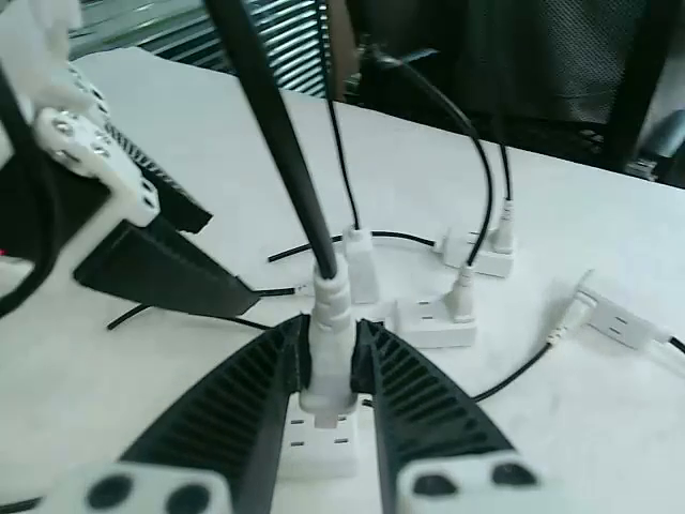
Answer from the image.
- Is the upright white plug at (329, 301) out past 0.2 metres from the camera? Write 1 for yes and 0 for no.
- 0
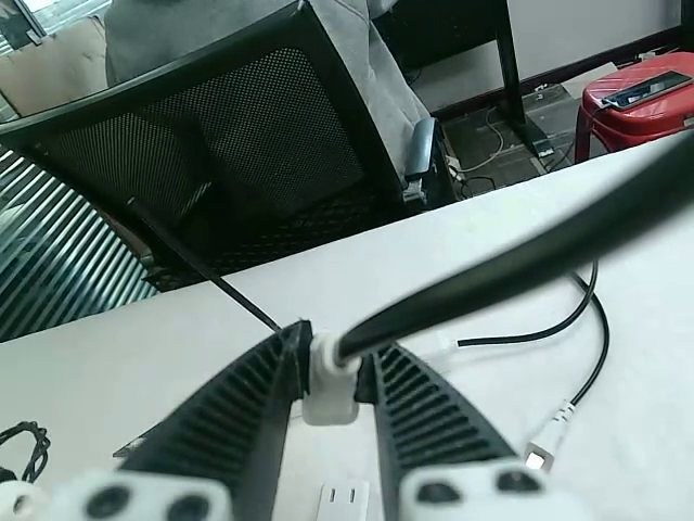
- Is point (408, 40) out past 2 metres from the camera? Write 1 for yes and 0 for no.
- 0
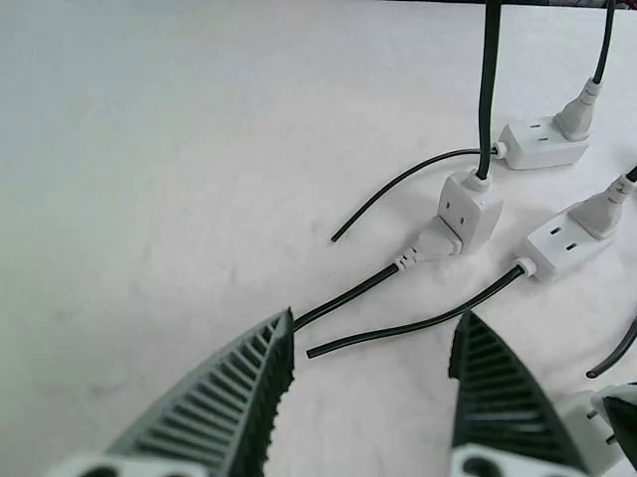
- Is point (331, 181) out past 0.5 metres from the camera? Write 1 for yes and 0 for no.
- 0
